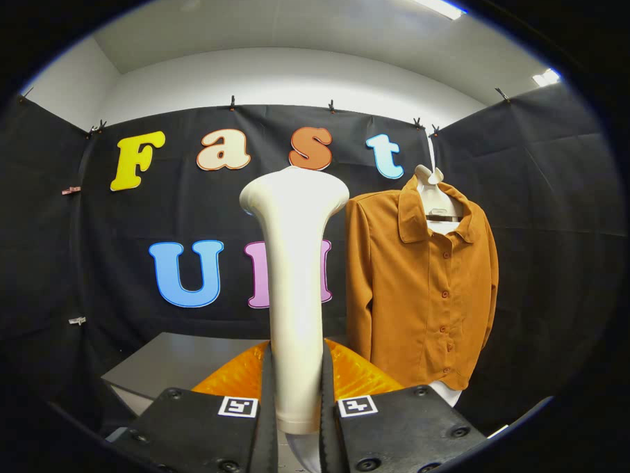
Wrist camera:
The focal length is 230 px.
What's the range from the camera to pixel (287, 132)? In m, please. 0.960
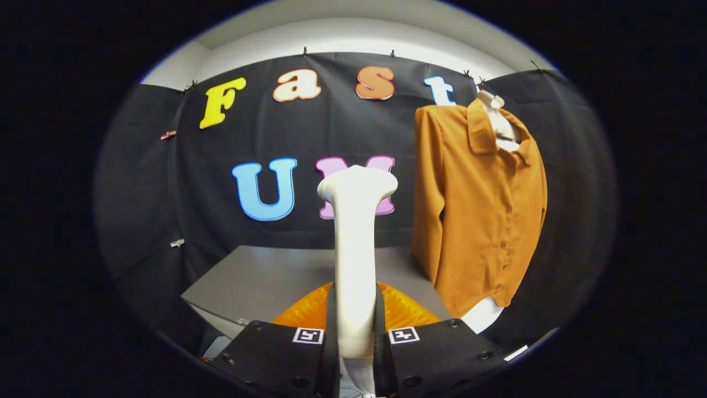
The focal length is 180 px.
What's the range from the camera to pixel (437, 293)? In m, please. 0.296
